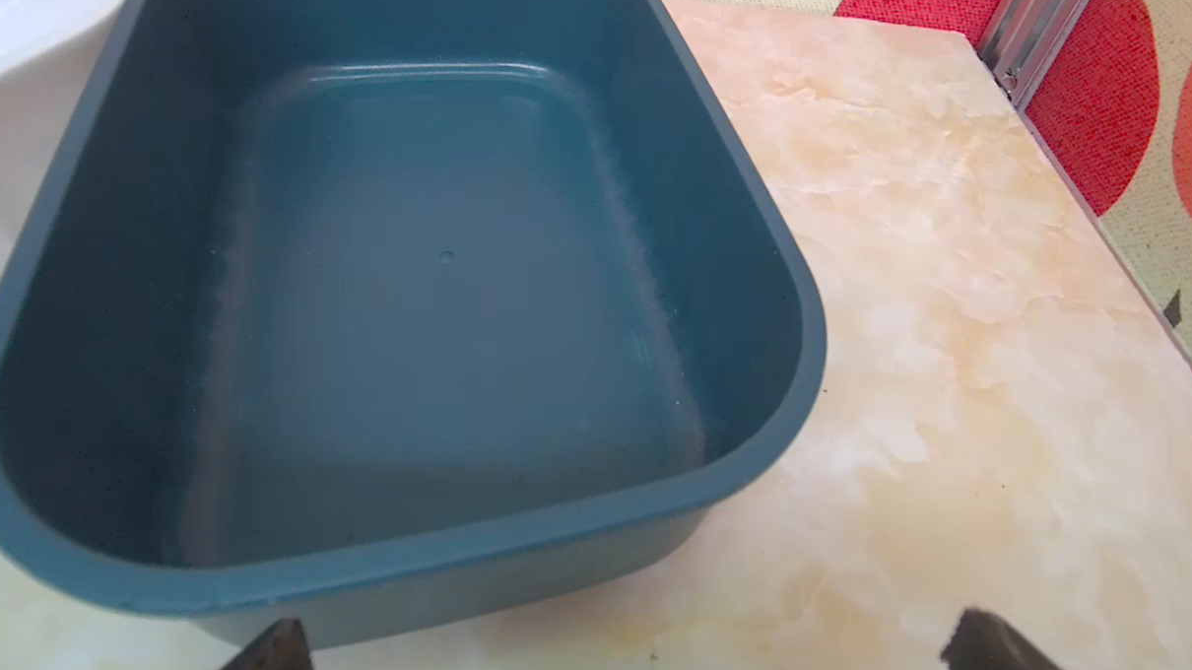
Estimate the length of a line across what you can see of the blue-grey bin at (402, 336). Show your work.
Real size ~ 16.7 cm
Edge pixels: (11, 257), (817, 299)
Size in the image = sqrt((817 - 11)**2 + (299 - 257)**2) = 807 px
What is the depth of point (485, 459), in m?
0.182
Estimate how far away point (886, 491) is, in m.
0.197
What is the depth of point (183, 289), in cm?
19.5
